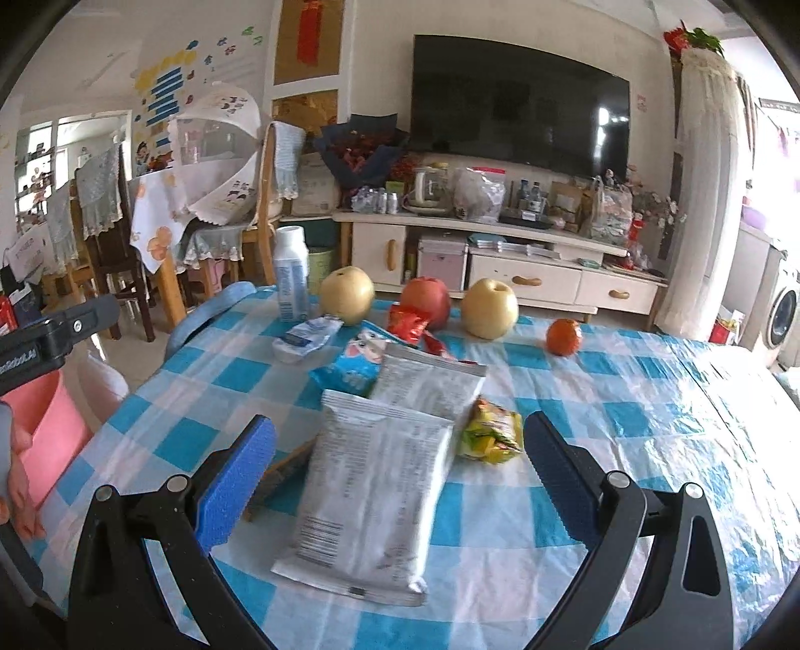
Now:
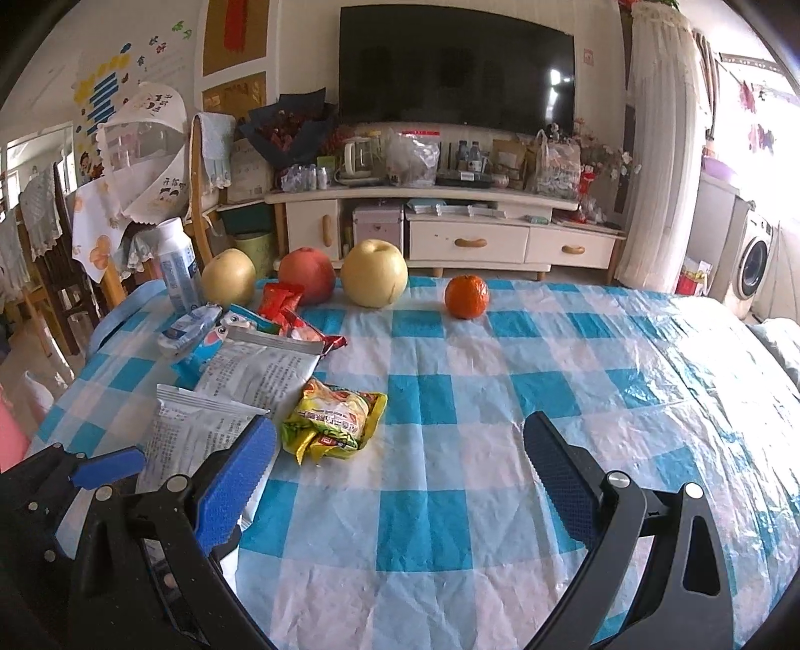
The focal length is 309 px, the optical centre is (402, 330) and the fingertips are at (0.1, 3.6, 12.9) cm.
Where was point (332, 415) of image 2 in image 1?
[505, 425]
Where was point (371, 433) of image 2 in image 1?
[519, 442]
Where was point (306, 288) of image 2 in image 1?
[432, 315]
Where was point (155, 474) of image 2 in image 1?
[338, 479]
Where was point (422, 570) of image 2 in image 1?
[566, 544]
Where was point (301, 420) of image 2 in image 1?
[482, 429]
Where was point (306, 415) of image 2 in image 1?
[489, 425]
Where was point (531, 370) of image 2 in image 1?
[616, 400]
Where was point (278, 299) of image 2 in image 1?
[408, 321]
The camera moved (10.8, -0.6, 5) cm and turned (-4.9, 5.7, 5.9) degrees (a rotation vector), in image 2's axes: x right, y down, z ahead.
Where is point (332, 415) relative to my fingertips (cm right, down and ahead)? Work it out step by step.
Same point in image 1: (505, 425)
Lens distortion: too large to triangulate
Estimated depth ≈ 18.7 cm
Right of the camera ≈ -4.4 cm
Down from the camera ≈ 5.4 cm
Offset = (right, down, depth) − fingertips = (-4.4, 5.4, 18.7) − (0.1, 3.6, 12.9) = (-4.5, 1.8, 5.8) cm
Between the fingers? no
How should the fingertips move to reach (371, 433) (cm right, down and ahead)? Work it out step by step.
Same point in image 1: (519, 442)
Lens distortion: too large to triangulate
Estimated depth ≈ 20.8 cm
Right of the camera ≈ -2.2 cm
Down from the camera ≈ 7.2 cm
Offset = (right, down, depth) − fingertips = (-2.2, 7.2, 20.8) − (0.1, 3.6, 12.9) = (-2.3, 3.6, 7.9) cm
Between the fingers? no
